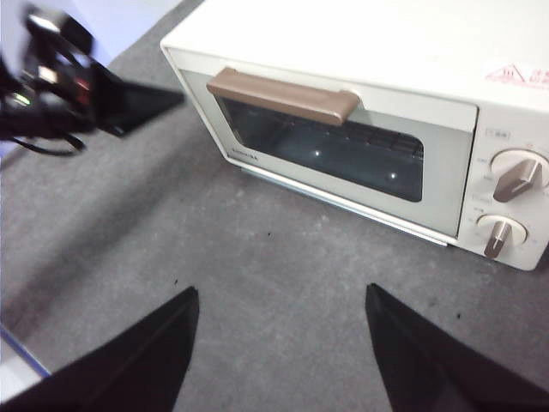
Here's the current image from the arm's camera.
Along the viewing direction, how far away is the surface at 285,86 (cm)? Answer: The camera is 30.2cm from the surface at 285,86.
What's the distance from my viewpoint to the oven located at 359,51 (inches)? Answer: Roughly 11.1in from the viewpoint.
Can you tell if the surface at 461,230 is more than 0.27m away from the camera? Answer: Yes.
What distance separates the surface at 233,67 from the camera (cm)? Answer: Roughly 33.2cm.
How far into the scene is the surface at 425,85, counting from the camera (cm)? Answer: Approximately 24.4cm.
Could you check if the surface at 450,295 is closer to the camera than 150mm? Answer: No.
